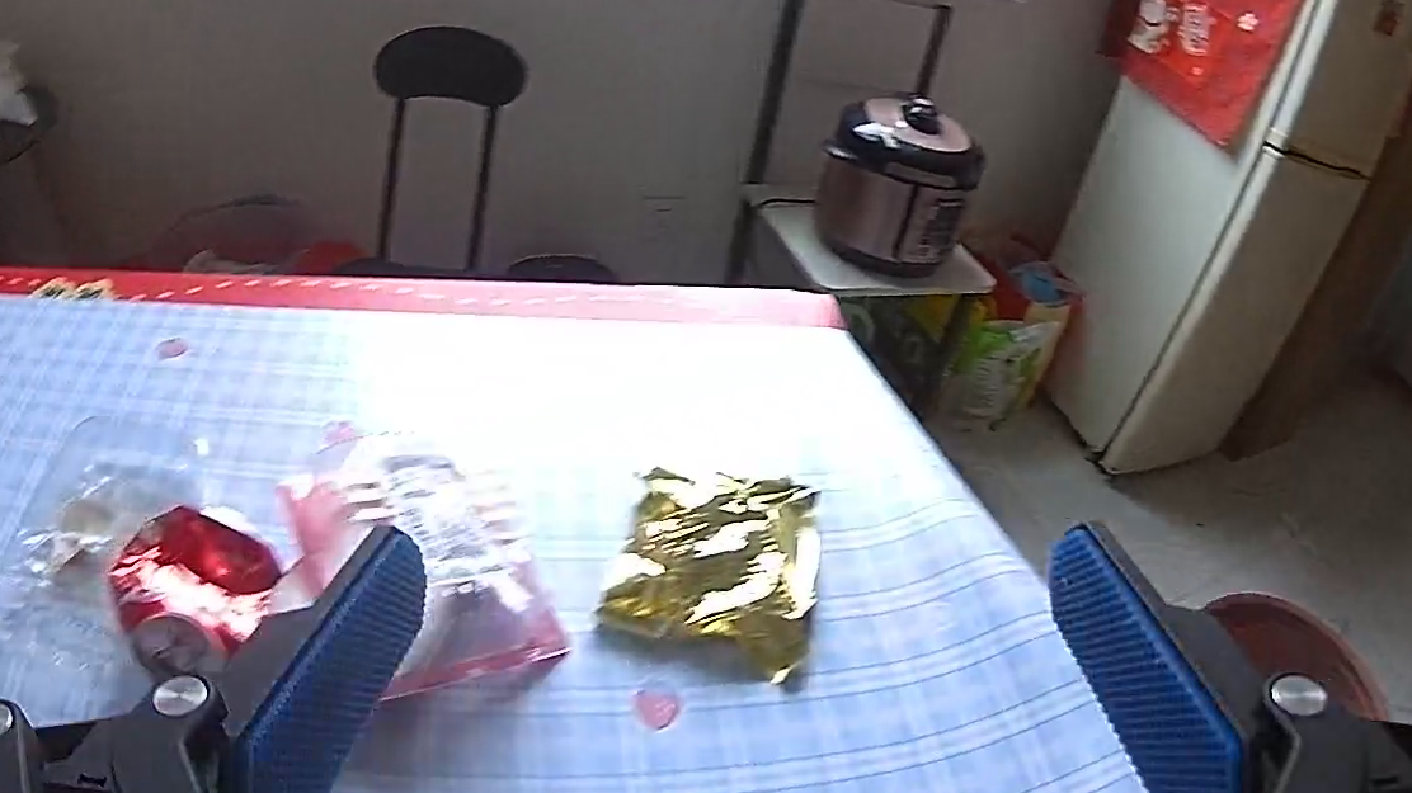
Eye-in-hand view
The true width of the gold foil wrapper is 10.9 centimetres.
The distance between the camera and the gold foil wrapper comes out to 42.5 centimetres.
